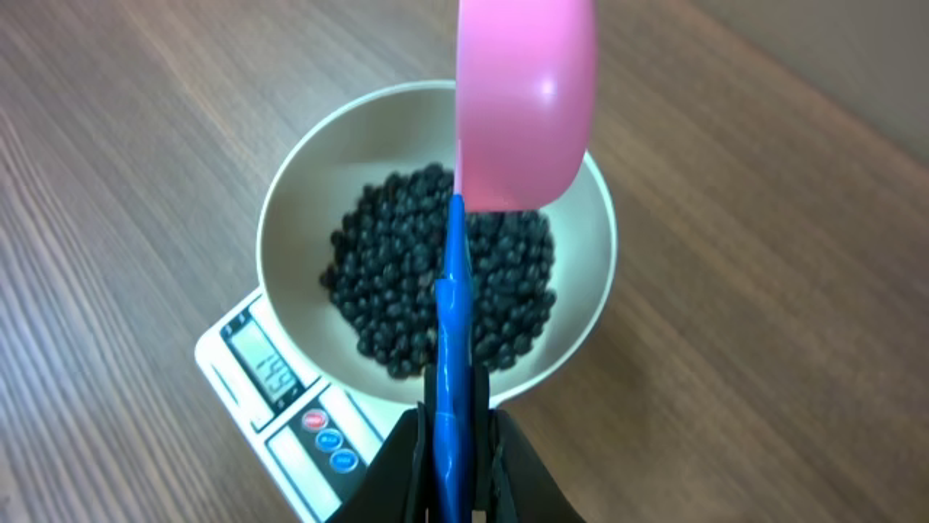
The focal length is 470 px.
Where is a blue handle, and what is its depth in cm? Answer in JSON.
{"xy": [453, 288], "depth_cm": 9.4}
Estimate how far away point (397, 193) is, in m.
0.28
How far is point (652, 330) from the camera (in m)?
0.30
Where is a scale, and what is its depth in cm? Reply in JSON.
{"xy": [314, 429], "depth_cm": 26.9}
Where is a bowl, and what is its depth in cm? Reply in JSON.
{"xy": [385, 135], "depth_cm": 26.8}
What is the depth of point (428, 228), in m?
0.26
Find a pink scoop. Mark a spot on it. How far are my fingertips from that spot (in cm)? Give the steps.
Where the fingertips would meet: at (458, 433), depth: about 9.5 cm
Pink scoop: at (527, 38), depth: about 10.3 cm
Ahead = object depth - fingertip depth = 10.3 - 9.5 = 0.8 cm
Right of the fingertips: about 1.5 cm
Down from the fingertips: about -8.3 cm
Straight-line distance = sqrt(ahead^2 + right^2 + down^2) = sqrt(0.8^2 + 1.5^2 + (-8.3)^2) = 8.5 cm
